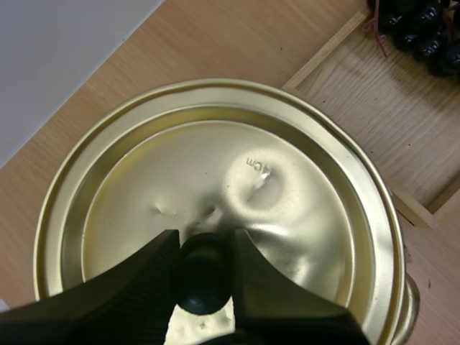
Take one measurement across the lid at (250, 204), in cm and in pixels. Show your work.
True size ≈ 15.7 cm
Edges: (55, 178), (397, 224)
Size in pixels = √((397 - 55)² + (224 - 178)²) = 345 px
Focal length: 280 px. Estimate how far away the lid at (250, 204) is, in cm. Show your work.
Distance = focal length × true size / size in pixels = 280 × 15.7 / 345 = 12.7 cm
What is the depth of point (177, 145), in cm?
13.7
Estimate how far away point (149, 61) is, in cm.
26.3
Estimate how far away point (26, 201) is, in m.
0.263
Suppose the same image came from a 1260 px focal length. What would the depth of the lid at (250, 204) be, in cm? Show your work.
Distance = focal length × true size / size in pixels = 1260 × 15.7 / 345 = 57.3 cm
